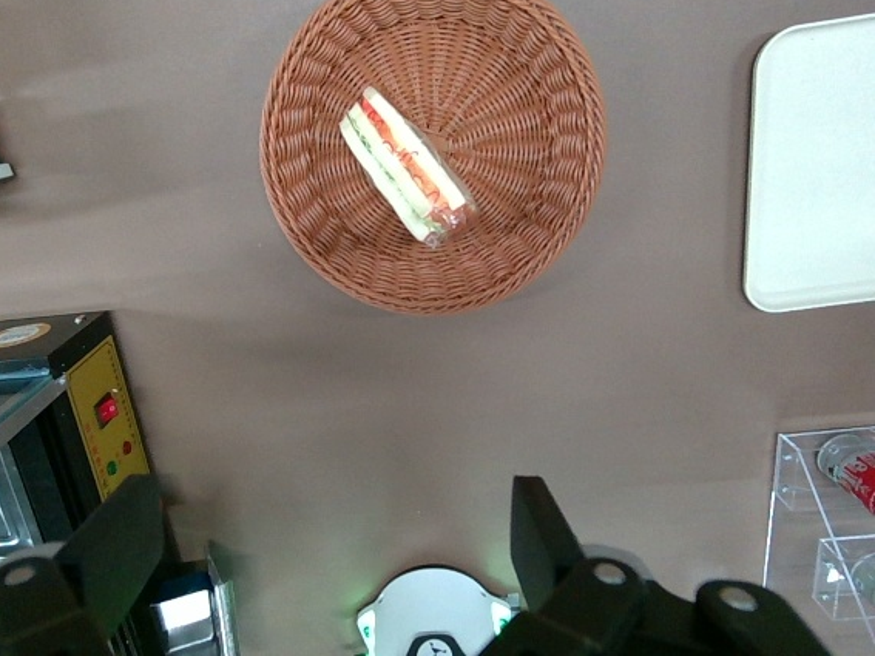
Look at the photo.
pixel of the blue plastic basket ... not in the image
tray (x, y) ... x=814, y=161
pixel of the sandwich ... x=408, y=164
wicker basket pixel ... x=519, y=56
